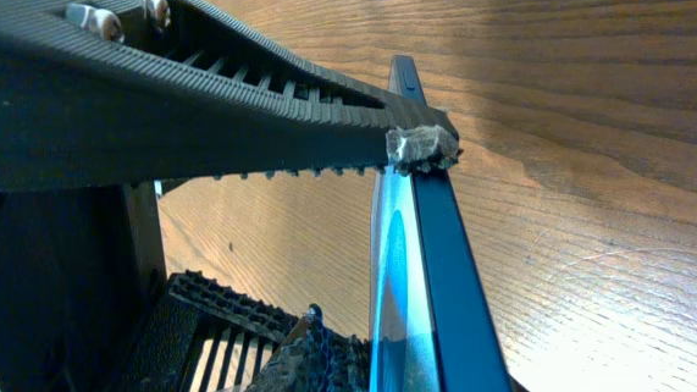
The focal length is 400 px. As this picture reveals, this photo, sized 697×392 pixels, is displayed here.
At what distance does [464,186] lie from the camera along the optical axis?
0.229 meters

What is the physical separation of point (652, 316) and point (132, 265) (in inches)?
7.42

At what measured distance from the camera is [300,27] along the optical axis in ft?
1.323

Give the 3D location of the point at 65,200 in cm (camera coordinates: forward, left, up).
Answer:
(8.5, 6.0, -0.1)

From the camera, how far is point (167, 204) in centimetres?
72.8

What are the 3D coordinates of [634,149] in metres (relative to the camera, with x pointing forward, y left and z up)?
(0.163, -0.121, 0.020)

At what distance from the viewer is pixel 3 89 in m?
0.042

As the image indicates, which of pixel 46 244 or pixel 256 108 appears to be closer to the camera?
pixel 256 108

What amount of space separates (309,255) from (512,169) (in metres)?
0.197

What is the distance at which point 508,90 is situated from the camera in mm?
213

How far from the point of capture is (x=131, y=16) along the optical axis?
6.6cm

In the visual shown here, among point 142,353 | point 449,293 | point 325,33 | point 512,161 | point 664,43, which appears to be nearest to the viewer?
point 449,293

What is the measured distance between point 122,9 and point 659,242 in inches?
7.47

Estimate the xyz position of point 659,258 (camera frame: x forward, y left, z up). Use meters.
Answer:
(0.152, -0.124, -0.025)

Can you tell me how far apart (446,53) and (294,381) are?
0.230 m

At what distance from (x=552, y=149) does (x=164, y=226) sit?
2.277 ft

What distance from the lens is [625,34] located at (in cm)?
17.0

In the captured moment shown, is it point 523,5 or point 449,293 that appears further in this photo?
point 523,5

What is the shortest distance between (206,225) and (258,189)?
160mm

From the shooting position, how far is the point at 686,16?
0.504 feet

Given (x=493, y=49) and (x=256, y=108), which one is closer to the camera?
(x=256, y=108)

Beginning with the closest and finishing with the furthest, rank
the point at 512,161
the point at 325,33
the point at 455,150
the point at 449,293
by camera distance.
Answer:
the point at 449,293
the point at 455,150
the point at 512,161
the point at 325,33

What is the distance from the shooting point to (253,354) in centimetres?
12.7
